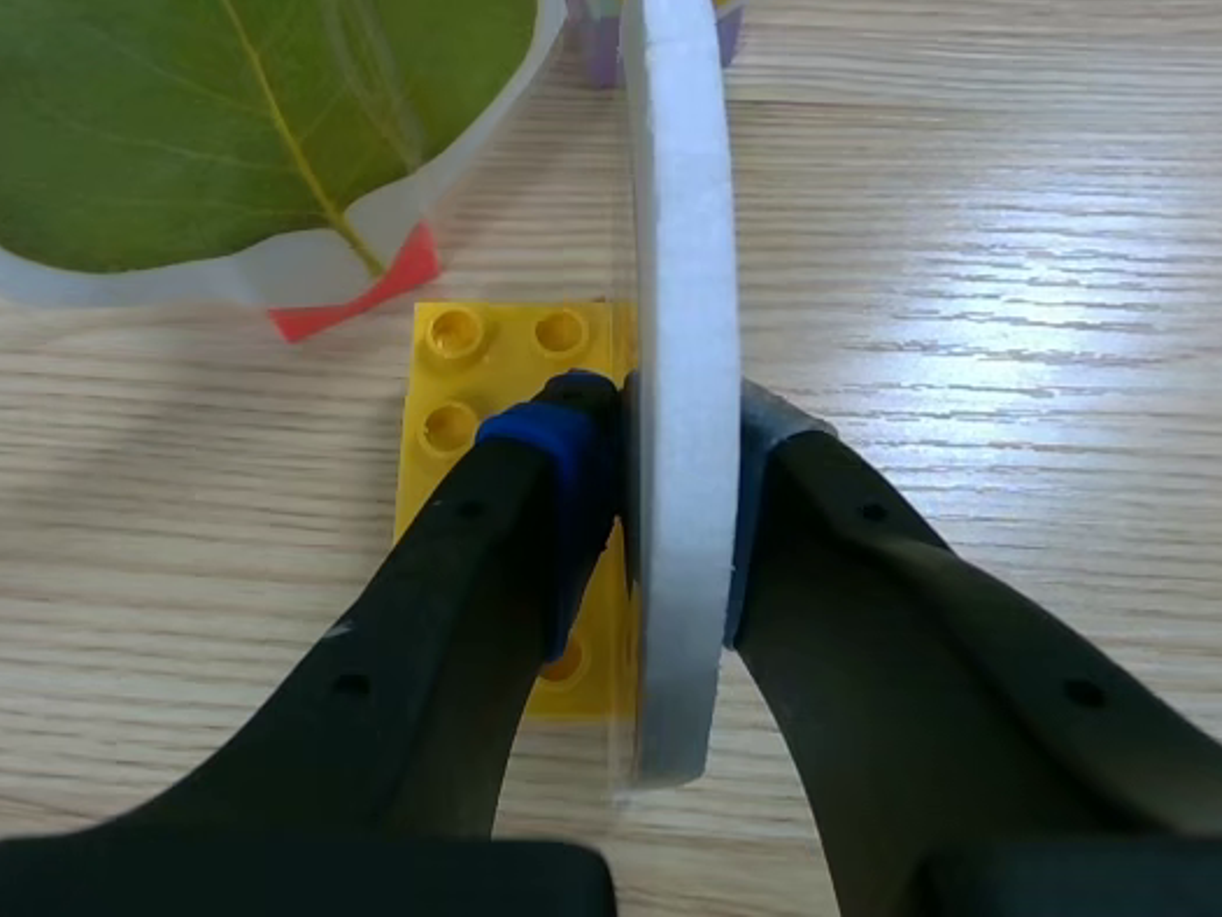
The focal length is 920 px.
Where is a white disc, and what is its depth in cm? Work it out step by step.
Position in the image: (685, 427)
Edge pixels: (639, 377), (739, 375)
Size in pixels = sqrt((739 - 639)**2 + (377 - 375)**2) = 100 px
Actual size ~ 1.1 cm
Distance from the camera = focal length * actual size / size in pixels = 920 * 1.1 / 100 = 10.1 cm
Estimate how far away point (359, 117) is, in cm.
12.5
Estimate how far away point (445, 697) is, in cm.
8.8
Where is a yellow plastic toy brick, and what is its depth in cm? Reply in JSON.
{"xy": [482, 357], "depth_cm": 18.4}
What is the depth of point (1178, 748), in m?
0.073
